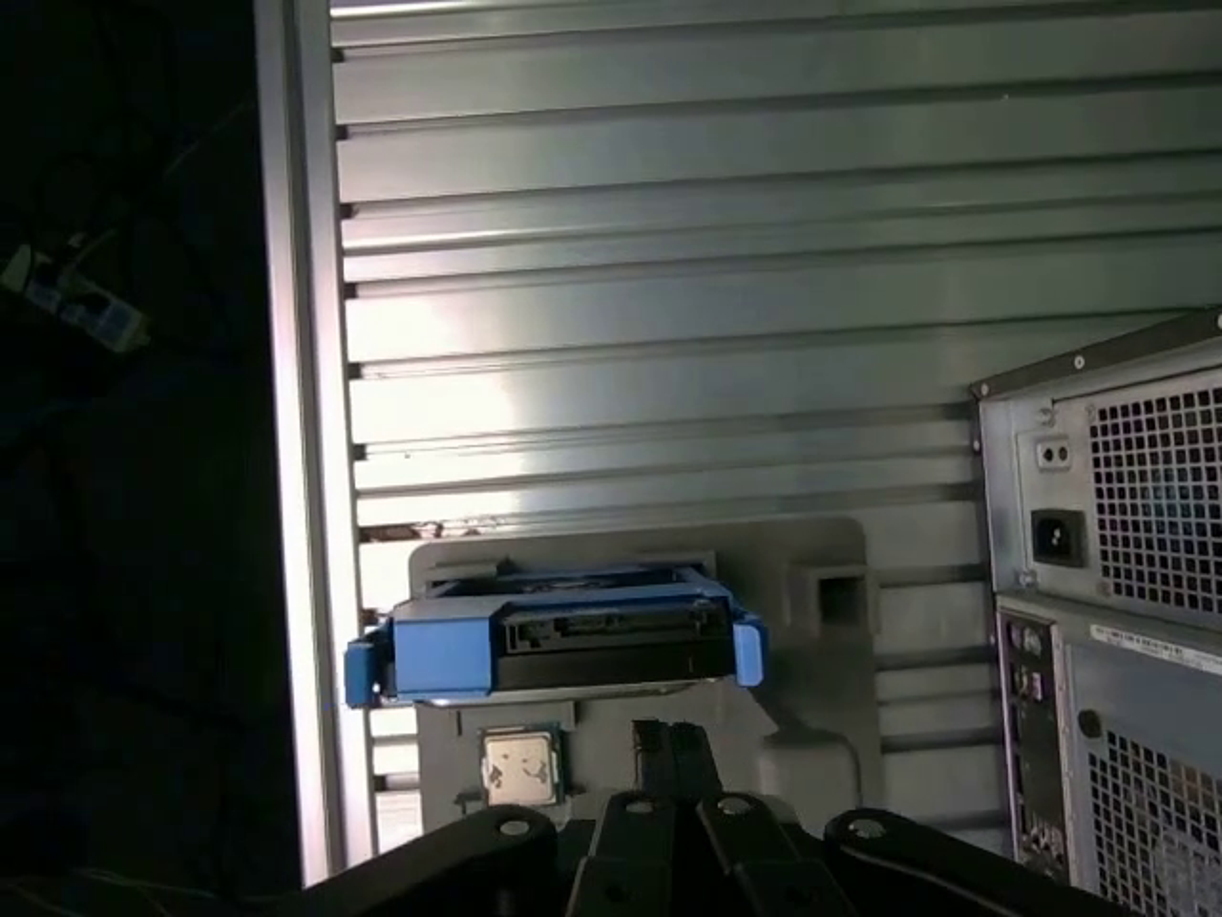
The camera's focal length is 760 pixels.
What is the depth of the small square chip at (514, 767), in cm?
34.9
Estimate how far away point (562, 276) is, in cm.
37.1
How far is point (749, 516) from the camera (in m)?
0.37
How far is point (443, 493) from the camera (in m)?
0.37
